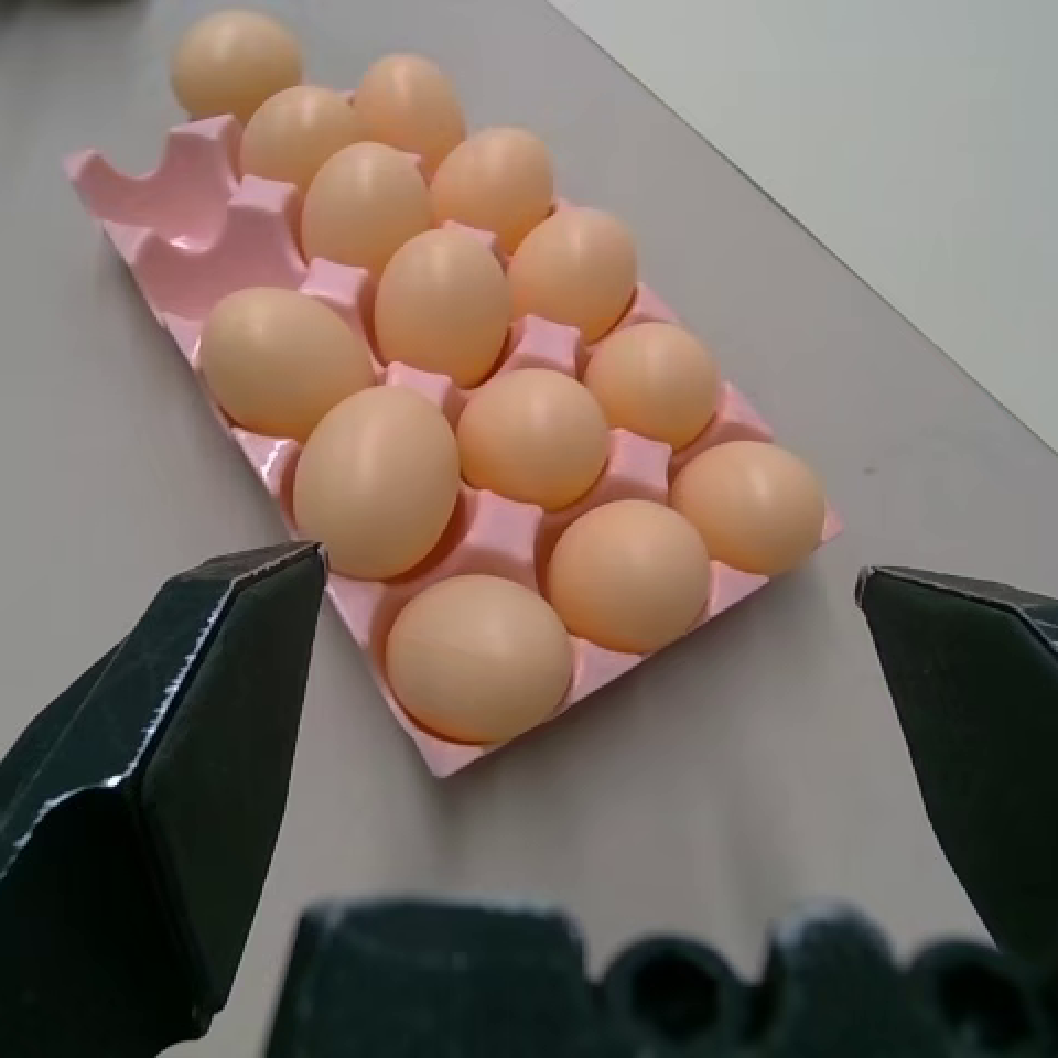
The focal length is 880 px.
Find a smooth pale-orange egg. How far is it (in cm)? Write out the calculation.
Position in the image: (629, 571)
Opposite edges: (547, 577), (708, 577)
Span in the image = 708 - 547 = 161 px
True span ≈ 3.9 cm
Depth = focal length × true span / span in the image = 880 × 3.9 / 161 = 21.3 cm
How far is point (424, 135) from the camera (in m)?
0.30
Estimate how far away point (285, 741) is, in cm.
8.7
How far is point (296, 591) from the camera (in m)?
0.09
